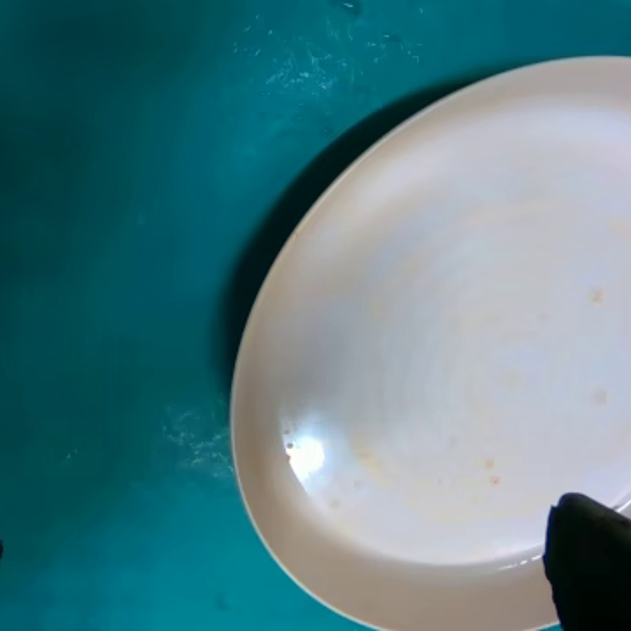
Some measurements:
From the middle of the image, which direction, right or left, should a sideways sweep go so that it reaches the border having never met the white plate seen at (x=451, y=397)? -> left
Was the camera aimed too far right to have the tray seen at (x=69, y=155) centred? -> yes
